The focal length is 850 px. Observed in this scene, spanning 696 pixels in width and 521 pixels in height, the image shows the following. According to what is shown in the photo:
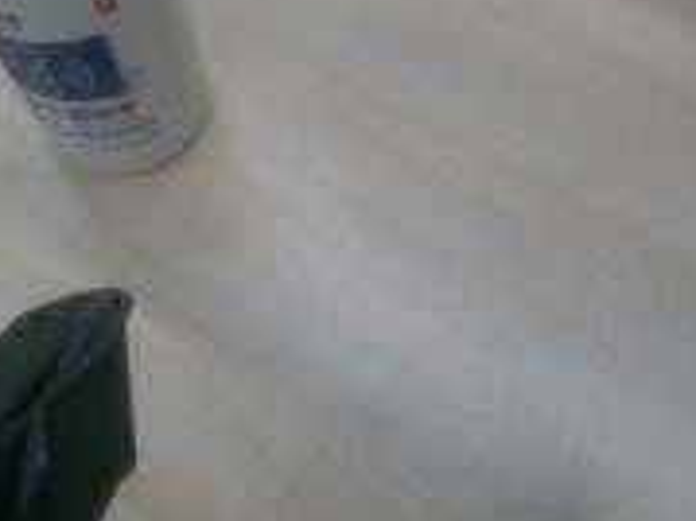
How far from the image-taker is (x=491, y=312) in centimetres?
14.0

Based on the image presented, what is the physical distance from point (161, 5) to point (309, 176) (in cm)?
4.1

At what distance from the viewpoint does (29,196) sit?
0.491 ft

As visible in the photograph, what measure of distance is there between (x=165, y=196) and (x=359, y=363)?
0.150ft

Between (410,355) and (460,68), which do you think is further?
(460,68)

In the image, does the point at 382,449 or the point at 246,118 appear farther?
the point at 246,118

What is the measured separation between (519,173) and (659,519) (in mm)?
62

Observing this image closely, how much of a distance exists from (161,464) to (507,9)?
0.347ft

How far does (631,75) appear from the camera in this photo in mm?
158

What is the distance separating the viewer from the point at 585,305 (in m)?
0.14

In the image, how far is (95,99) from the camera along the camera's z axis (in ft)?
0.42

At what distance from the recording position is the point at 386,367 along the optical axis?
0.14 m

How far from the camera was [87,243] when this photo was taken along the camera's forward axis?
0.15 metres

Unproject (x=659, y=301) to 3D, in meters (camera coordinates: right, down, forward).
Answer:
(0.052, 0.007, 0.141)

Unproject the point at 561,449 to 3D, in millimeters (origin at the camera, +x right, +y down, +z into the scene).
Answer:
(33, 29, 131)

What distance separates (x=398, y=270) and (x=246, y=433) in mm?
37

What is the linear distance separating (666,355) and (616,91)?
2.01 inches

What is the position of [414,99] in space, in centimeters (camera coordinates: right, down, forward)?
(1.2, -3.0, 15.7)

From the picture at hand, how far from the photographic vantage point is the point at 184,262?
14.4 centimetres

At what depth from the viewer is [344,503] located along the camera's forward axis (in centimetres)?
12.8
